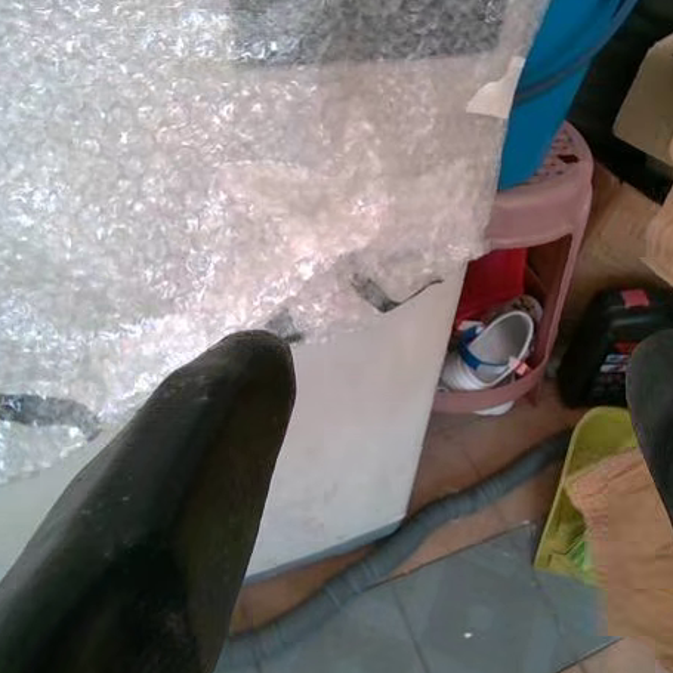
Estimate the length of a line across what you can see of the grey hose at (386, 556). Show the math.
Real span: about 56.7 cm
Edges: (256, 647), (567, 431)
Apparent span = sqrt((567 - 256)^2 + (647 - 431)^2) = 379 px
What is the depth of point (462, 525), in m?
0.911
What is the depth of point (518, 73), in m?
0.365
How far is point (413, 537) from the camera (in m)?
0.878
